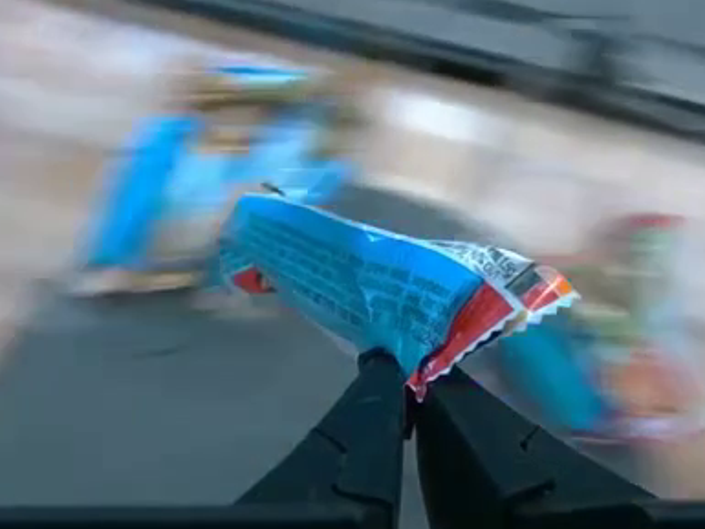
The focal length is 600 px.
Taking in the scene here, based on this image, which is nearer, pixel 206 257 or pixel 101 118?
pixel 206 257

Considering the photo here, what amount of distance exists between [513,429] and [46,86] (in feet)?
1.515

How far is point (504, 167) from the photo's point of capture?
0.400 meters

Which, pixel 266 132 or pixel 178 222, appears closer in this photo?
pixel 178 222

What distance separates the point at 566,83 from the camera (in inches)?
16.67

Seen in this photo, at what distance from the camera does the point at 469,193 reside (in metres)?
0.391

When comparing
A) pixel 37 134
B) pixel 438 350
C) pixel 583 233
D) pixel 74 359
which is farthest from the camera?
pixel 37 134

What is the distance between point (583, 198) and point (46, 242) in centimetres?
34.4

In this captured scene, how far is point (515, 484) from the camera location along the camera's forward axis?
6.0 cm

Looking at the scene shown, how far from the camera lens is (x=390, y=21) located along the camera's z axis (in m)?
0.439

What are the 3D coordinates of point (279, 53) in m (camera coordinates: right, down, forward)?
(-0.054, -0.156, 0.451)

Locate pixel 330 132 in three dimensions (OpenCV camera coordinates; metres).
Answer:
(-0.014, -0.084, 0.387)

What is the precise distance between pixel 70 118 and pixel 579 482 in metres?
0.445

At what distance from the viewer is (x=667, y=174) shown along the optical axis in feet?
1.299

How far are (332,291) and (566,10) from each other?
447 mm

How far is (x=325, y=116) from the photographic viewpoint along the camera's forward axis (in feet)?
1.292

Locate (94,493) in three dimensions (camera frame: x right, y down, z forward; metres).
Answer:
(-0.134, 0.119, 0.308)

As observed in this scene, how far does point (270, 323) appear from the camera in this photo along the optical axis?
35.1 cm

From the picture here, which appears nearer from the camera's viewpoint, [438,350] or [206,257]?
[438,350]

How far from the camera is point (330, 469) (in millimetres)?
64

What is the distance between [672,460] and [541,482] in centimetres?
28.9

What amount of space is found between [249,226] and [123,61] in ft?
1.205

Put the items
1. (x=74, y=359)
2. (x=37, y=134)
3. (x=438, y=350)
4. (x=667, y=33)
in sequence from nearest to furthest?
(x=438, y=350) → (x=74, y=359) → (x=37, y=134) → (x=667, y=33)
